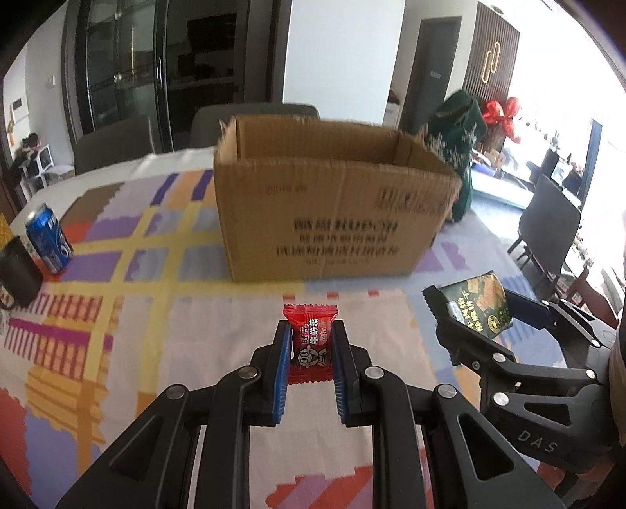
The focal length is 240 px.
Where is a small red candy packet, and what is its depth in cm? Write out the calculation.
Location: (309, 320)
Endpoints: (310, 304), (310, 367)
Size in pixels = 367 − 304 = 63 px
True size ≈ 3.2 cm
Distance = focal length × true size / size in pixels = 240 × 3.2 / 63 = 12.2 cm
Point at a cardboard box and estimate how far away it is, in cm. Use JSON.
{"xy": [316, 198], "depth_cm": 19.1}
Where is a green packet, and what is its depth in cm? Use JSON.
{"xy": [477, 301], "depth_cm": 12.8}
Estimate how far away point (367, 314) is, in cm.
25.8
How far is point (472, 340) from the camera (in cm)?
9.6
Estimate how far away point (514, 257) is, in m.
1.539
